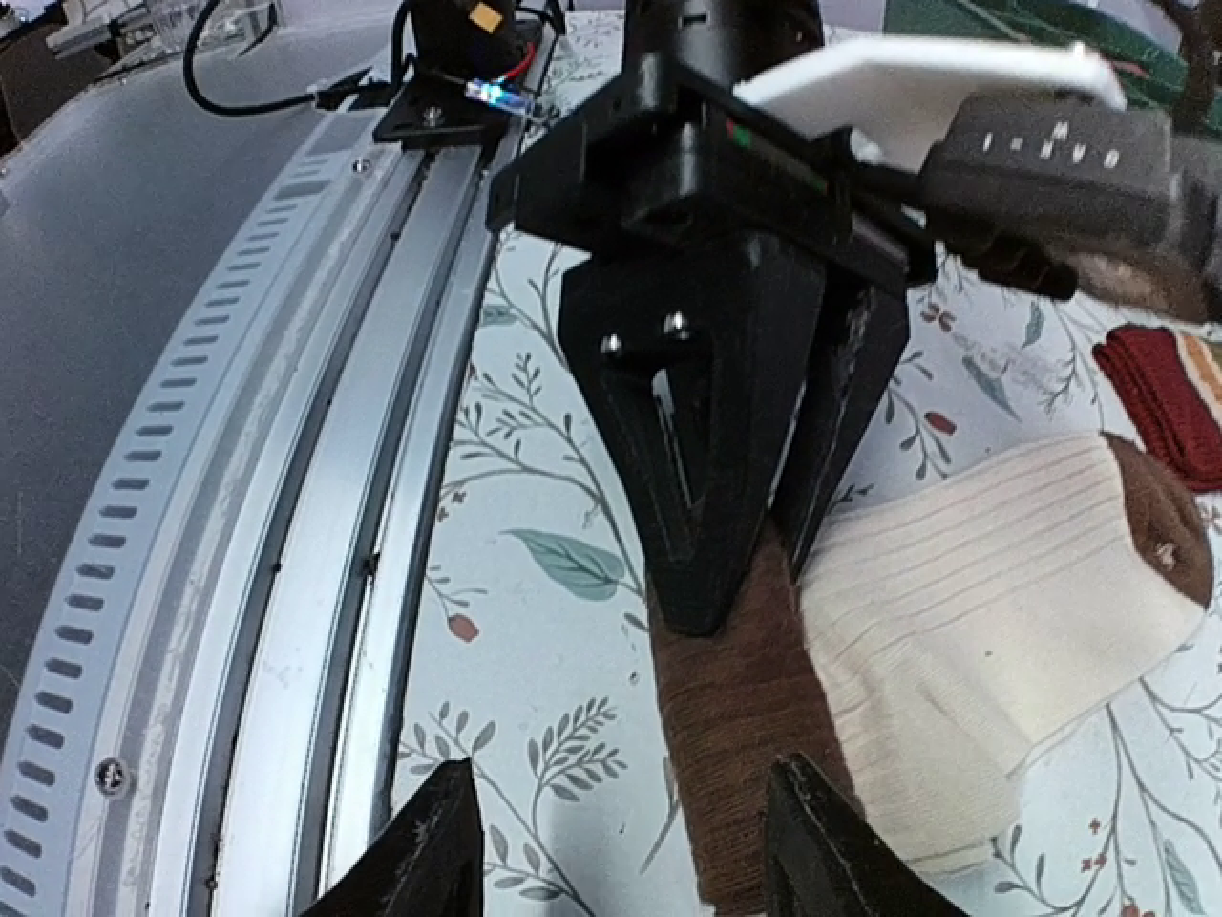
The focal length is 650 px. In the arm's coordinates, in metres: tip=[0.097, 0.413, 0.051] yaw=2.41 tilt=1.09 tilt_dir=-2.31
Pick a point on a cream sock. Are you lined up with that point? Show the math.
Cream sock: at (982, 610)
Where the gripper would land if lowered vertically: (622, 813)
Offset right in the picture ≈ 0.096 m
Offset up in the picture ≈ 0.040 m
Picture right, in the arm's axes = (cos(yaw), sin(yaw)) = (cos(2.41), sin(2.41)) = (-0.744, 0.668)
Picture up, in the arm's axes = (-sin(yaw), cos(yaw)) = (-0.668, -0.744)
Move = offset right · picture right + offset up · picture up = 0.096 · (-0.744, 0.668) + 0.040 · (-0.668, -0.744) = (-0.098, 0.034) m
New position = tip + move = (0.097, 0.413) + (-0.098, 0.034) = (-0.001, 0.447) m
Length of the move = √((-0.098)² + 0.034²) = 0.104 m
Lined up (within 0.02 m)? 0.104 ≥ 0.02, so no
